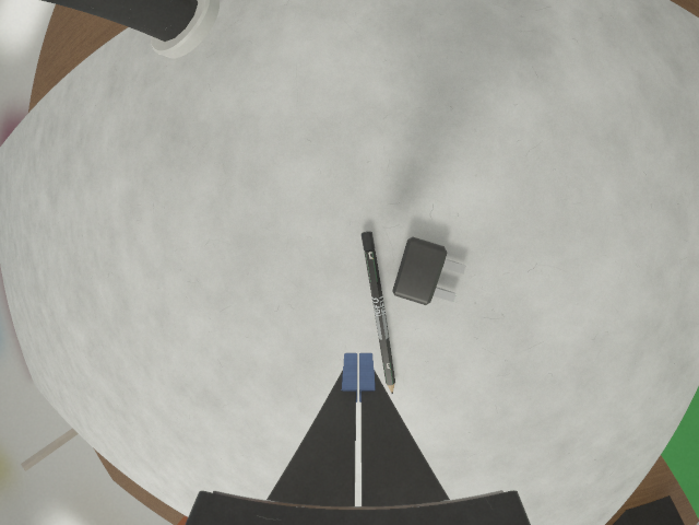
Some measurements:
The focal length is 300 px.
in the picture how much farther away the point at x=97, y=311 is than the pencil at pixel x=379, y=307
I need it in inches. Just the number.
5.1

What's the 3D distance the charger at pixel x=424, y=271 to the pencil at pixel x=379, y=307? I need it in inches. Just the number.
1.8

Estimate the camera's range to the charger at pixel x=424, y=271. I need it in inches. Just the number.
8.1

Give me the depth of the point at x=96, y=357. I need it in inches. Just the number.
15.6

